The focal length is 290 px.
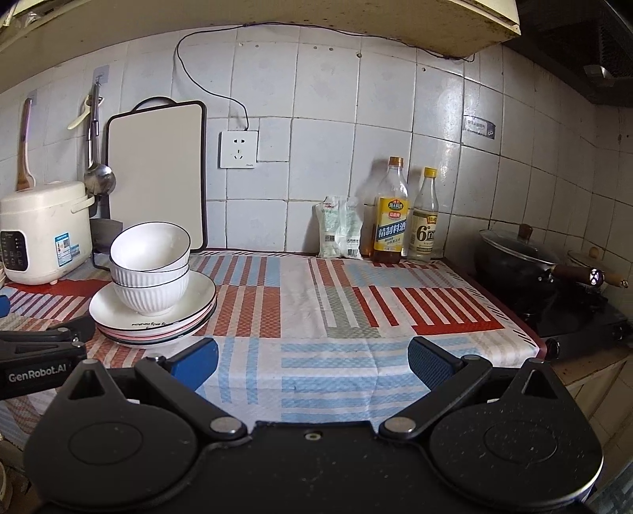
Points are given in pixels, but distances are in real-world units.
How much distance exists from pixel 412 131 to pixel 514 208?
17.64 inches

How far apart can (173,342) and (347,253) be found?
456 mm

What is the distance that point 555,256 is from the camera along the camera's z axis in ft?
1.82

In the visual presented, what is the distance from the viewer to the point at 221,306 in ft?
1.49

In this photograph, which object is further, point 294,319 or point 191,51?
point 191,51

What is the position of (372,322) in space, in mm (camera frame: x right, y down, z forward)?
(94, 75, 453)

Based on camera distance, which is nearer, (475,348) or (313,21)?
(475,348)

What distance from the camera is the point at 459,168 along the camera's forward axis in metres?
0.72

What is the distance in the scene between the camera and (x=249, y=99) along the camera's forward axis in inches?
23.21

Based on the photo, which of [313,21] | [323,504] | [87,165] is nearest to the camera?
[323,504]

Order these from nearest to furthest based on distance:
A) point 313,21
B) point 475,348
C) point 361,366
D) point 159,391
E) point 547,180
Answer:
1. point 159,391
2. point 361,366
3. point 475,348
4. point 313,21
5. point 547,180

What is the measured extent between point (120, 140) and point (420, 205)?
0.75 m

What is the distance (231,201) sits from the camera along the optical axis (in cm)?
66.0

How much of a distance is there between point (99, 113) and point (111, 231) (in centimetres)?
31.8

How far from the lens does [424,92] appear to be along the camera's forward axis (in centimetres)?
64.1

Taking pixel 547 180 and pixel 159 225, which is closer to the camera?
pixel 159 225

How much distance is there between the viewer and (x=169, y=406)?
2.50 inches

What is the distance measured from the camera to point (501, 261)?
596mm

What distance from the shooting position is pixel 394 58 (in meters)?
0.60

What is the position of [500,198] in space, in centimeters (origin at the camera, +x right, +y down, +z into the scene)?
(59.2, -23.8, 77.2)

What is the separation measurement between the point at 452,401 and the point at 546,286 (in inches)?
27.32

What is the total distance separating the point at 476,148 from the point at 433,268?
1.299 ft

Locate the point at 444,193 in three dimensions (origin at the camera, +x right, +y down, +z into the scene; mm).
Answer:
(364, -223, 737)
